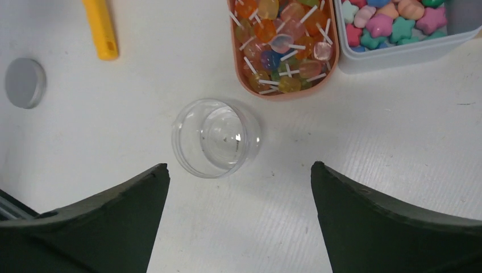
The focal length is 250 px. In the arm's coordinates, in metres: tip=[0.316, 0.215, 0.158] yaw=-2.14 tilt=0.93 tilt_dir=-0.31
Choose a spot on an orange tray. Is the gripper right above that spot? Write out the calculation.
Orange tray: at (275, 96)
Going straight down, the gripper lands at: (280, 154)
Offset right in the image ≈ 0.003 m
Offset up in the image ≈ 0.060 m
Image right, in the arm's axes = (cos(yaw), sin(yaw)) = (cos(-2.14), sin(-2.14)) = (-0.539, -0.842)
Image up, in the arm's axes = (-sin(yaw), cos(yaw)) = (0.842, -0.539)
Move = offset right × image right + offset up × image up = 0.003 × (-0.539, -0.842) + 0.060 × (0.842, -0.539) = (0.049, -0.035) m
Goal = tip + move = (0.316, 0.215) + (0.049, -0.035) = (0.365, 0.180) m
Length of the move = √(0.049² + (-0.035)²) = 0.060 m
Lined up (within 0.02 m)? 0.060 ≥ 0.02, so no
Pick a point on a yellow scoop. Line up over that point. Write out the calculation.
Yellow scoop: at (106, 31)
Going straight down, the gripper lands at: (280, 154)
Offset right in the image ≈ -0.238 m
Offset up in the image ≈ 0.168 m
Image right, in the arm's axes = (cos(yaw), sin(yaw)) = (cos(-2.14), sin(-2.14)) = (-0.539, -0.842)
Image up, in the arm's axes = (-sin(yaw), cos(yaw)) = (0.842, -0.539)
Move = offset right × image right + offset up × image up = -0.238 × (-0.539, -0.842) + 0.168 × (0.842, -0.539) = (0.270, 0.110) m
Goal = tip + move = (0.316, 0.215) + (0.270, 0.110) = (0.586, 0.325) m
Length of the move = √(0.270² + 0.110²) = 0.292 m
Already lined up (within 0.02 m)? 0.292 ≥ 0.02, so no
